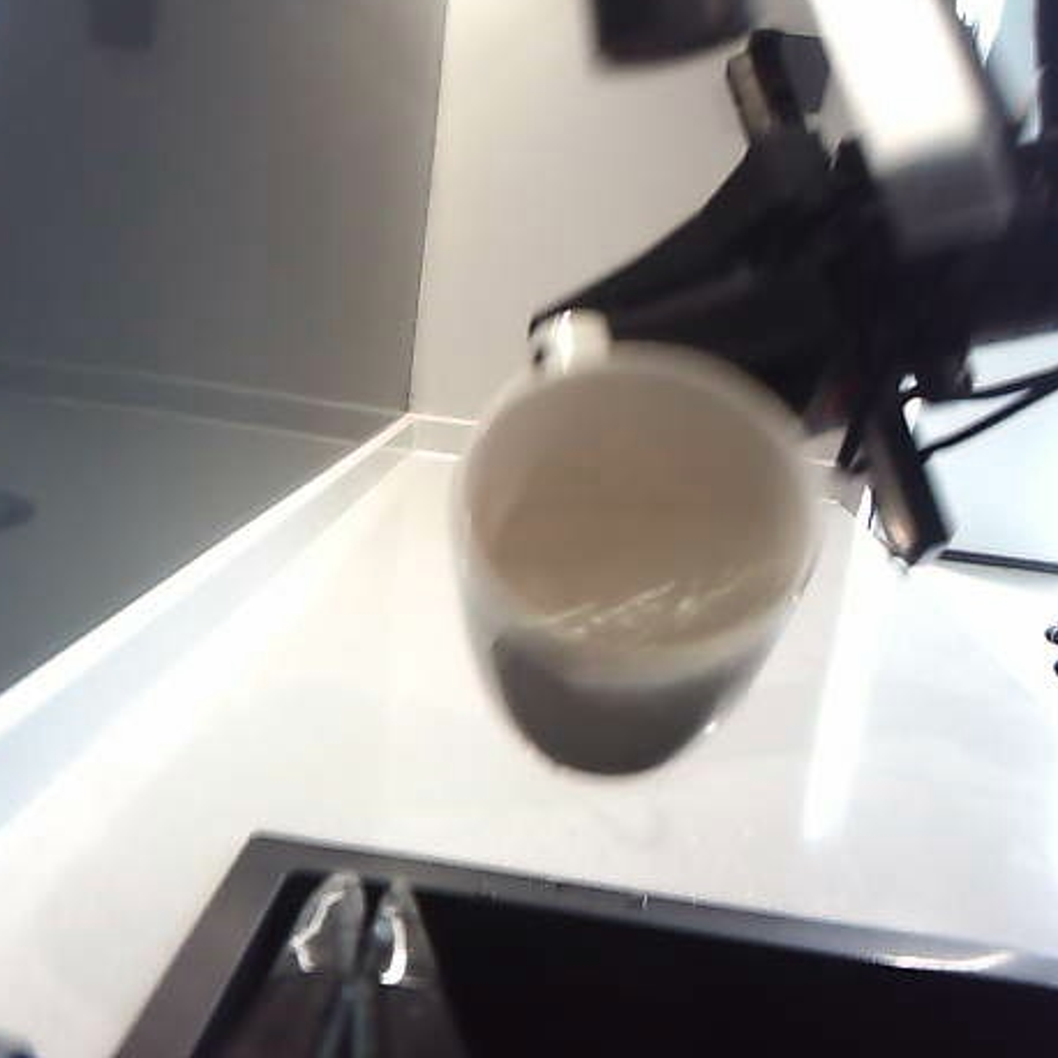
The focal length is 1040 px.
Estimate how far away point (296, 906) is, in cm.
45.2
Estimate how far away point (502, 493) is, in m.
0.262
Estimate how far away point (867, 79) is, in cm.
25.1
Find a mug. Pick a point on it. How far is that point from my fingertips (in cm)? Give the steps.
Where the fingertips would meet: pixel (370, 926), depth ~ 9.5 cm
Mug: pixel (634, 513), depth ~ 26.5 cm
Forward = object depth - fingertip depth = 26.5 - 9.5 = 17.0 cm
Right of the fingertips ~ 5.0 cm
Down from the fingertips ~ -3.6 cm
Total distance = sqrt(forward**2 + right**2 + down**2) = sqrt(17.0**2 + 5.0**2 + (-3.6)**2) = 18.1 cm
